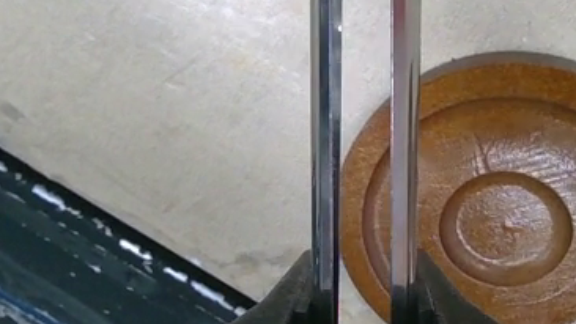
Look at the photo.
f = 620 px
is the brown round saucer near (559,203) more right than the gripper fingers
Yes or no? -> Yes.
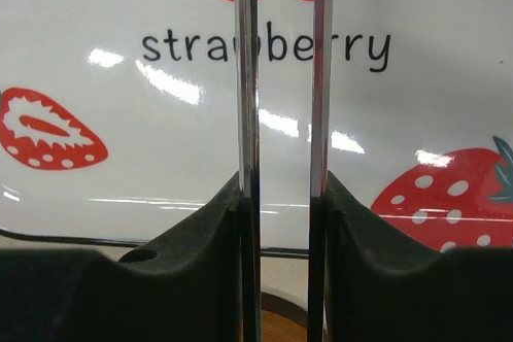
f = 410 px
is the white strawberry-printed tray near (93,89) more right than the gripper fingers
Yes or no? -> No.
